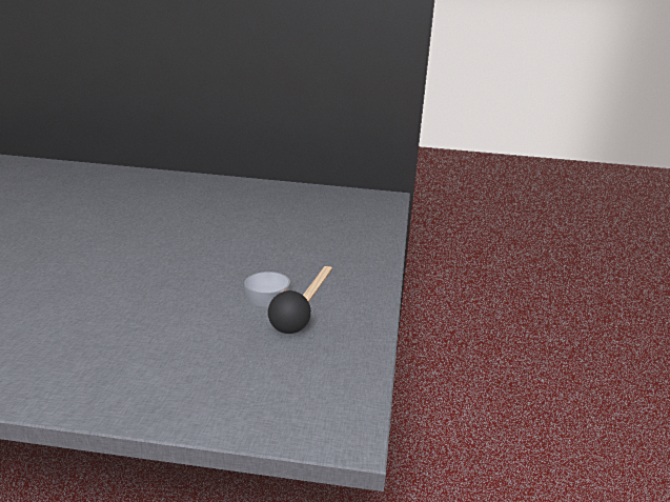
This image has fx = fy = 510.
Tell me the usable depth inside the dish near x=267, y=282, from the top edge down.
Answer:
0.9 inches
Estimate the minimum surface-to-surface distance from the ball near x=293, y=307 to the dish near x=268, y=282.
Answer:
1.5 inches
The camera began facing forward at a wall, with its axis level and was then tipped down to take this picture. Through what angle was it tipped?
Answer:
26 deg
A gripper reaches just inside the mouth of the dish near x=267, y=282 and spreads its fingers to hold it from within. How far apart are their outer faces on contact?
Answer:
2.7 inches
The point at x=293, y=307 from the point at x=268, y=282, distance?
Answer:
6.6 inches
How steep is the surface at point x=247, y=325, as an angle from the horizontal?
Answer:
0 deg
